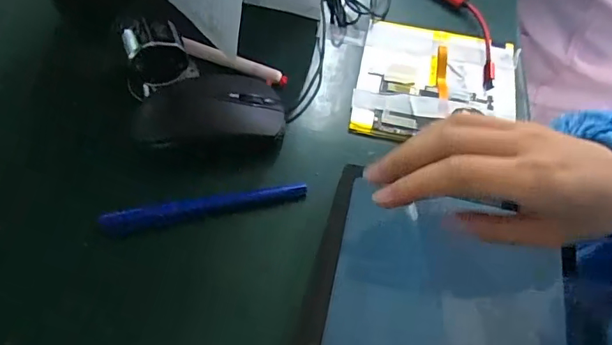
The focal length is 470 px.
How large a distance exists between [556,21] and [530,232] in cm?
60.0

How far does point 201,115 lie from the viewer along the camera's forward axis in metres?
0.335

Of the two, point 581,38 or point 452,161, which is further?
point 581,38

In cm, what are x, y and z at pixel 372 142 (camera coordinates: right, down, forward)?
(5.1, -2.3, 36.1)

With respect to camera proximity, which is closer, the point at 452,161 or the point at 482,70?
the point at 452,161

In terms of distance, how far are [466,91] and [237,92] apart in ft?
0.615

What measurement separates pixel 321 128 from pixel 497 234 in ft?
0.537

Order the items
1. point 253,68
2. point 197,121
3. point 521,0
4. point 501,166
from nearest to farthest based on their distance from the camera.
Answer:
1. point 501,166
2. point 197,121
3. point 253,68
4. point 521,0

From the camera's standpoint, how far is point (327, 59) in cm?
40.7

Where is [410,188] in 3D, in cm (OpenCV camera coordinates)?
(5.1, 0.8, 22.7)

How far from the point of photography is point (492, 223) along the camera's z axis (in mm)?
242

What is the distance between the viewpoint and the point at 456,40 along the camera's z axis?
1.352 feet

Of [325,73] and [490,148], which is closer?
[490,148]

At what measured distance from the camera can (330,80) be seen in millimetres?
392

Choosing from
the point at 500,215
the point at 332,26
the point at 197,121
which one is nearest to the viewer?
the point at 500,215

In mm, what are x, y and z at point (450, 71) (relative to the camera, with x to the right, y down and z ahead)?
(122, -85, 394)

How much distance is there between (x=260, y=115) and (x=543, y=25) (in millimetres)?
577

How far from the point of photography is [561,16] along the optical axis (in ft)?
2.303

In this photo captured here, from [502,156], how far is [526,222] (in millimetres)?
42

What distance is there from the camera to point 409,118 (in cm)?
36.4

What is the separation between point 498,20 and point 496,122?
554 mm

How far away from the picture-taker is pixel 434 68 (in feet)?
1.297

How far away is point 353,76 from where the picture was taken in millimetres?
394
